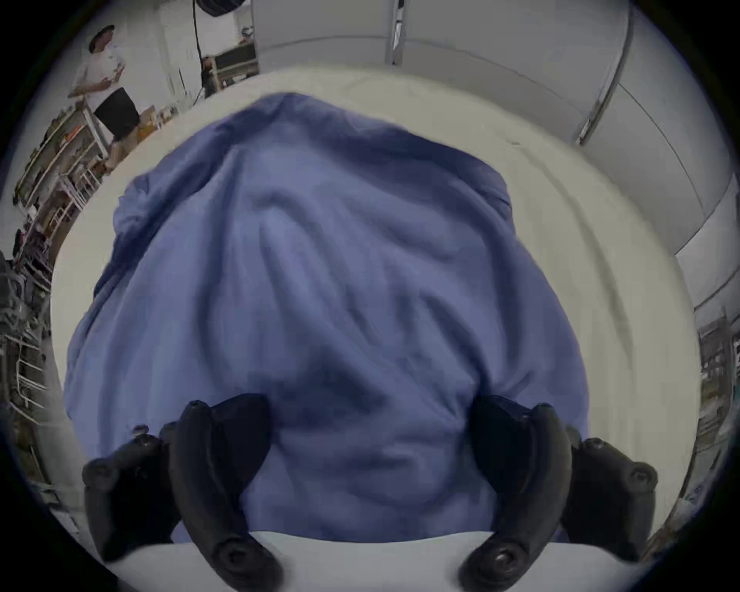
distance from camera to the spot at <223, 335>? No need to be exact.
~9 centimetres

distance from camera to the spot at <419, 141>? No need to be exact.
~11 centimetres

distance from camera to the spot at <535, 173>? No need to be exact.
~15 centimetres

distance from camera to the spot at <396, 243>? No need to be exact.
~10 centimetres

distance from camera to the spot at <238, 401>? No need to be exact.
~7 centimetres

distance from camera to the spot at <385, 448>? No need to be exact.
~8 centimetres

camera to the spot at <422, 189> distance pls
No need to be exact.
~11 centimetres

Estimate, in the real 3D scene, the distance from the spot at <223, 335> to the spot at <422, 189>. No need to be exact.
~13 centimetres

